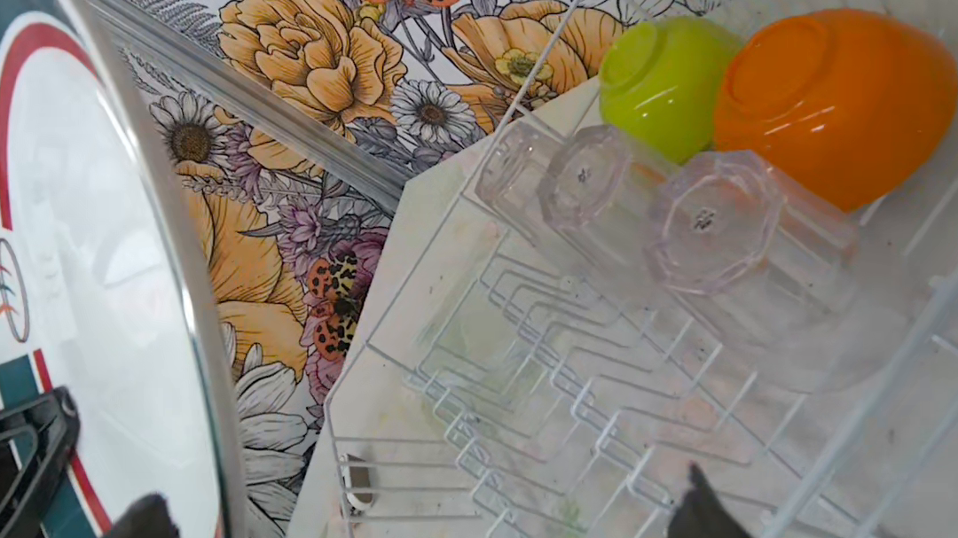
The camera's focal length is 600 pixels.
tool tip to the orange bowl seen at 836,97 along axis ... 7.9 in
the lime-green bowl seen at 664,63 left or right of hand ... right
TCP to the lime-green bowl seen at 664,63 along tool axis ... 12.6 in
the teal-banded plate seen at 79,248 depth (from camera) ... 6.4 in
